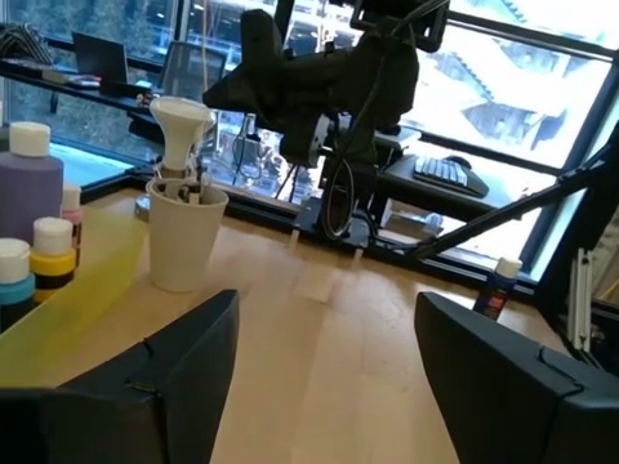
The distance from the camera to the surface at column 503, row 264 comes out to 21.3 inches.
In this image, the depth of the surface at column 250, row 230 is roughly 26.8 inches.
For the surface at column 29, row 228 versus the surface at column 368, row 351, closer to the camera is the surface at column 29, row 228.
The surface at column 611, row 249 is at a depth of 121.3 inches.
The surface at column 564, row 50 and the surface at column 611, row 249 are 56.4 inches apart.
The 3D distance between the surface at column 29, row 228 and the surface at column 368, row 351 comes to 13.4 inches.
The surface at column 542, row 123 has a depth from the camera of 120.9 inches.
